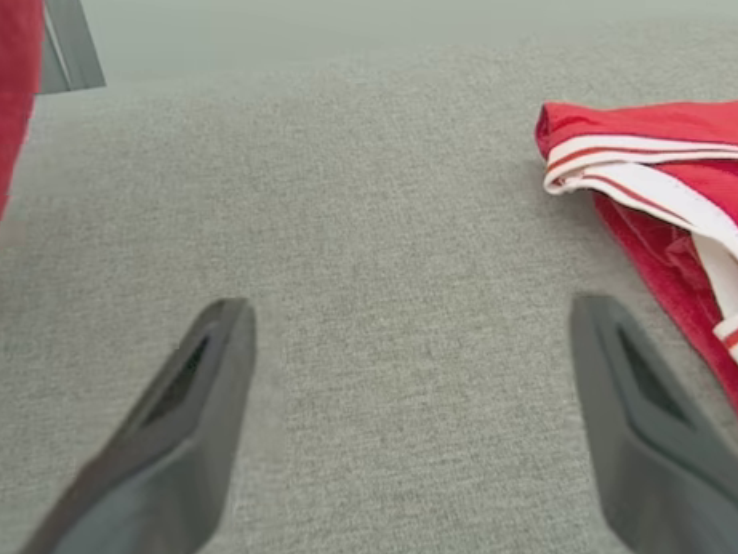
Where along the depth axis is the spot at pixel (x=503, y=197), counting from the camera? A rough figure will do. 32 cm
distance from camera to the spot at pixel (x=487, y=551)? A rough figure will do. 21 cm
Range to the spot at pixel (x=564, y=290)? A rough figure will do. 27 cm
